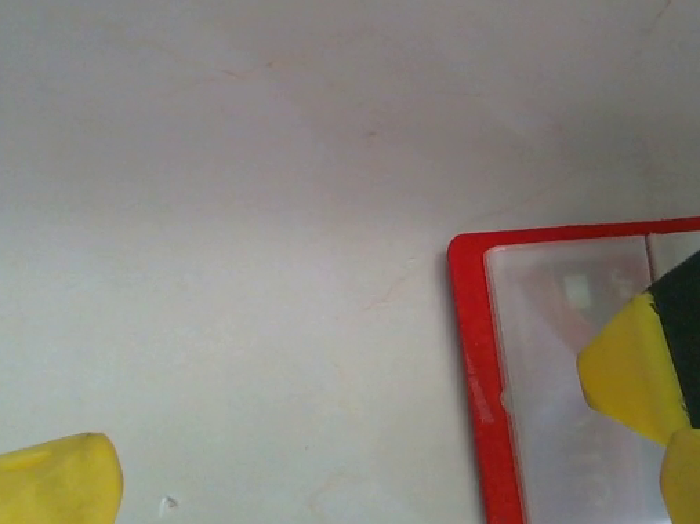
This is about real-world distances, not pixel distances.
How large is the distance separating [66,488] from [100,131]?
12.3cm

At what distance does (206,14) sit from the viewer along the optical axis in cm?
18.8

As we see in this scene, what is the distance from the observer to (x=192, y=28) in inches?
7.33

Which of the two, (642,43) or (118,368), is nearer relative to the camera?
(118,368)

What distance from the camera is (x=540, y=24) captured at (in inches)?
8.12

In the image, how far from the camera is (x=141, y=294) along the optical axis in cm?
16.6

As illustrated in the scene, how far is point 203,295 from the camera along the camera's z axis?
168mm

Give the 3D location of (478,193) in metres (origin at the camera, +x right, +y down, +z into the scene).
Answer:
(0.045, -0.024, 0.188)

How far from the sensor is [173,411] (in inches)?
6.32

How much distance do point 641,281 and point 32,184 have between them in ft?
0.661

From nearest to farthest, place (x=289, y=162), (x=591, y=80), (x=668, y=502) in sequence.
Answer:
(x=668, y=502) < (x=289, y=162) < (x=591, y=80)

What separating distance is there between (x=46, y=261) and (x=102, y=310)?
2.2 centimetres

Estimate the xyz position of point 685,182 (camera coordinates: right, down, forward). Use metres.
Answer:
(0.129, -0.031, 0.201)

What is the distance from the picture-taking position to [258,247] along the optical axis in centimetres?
17.3

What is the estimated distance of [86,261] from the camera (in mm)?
166

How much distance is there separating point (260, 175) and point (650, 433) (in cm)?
13.2

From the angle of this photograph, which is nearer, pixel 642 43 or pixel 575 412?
pixel 575 412

